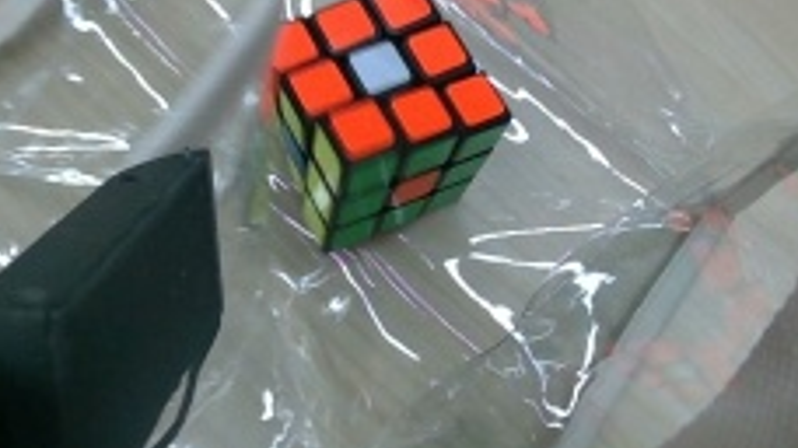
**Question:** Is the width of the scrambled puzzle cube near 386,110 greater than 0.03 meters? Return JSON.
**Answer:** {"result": true}

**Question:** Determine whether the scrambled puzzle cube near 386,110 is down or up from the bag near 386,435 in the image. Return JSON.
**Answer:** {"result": "up"}

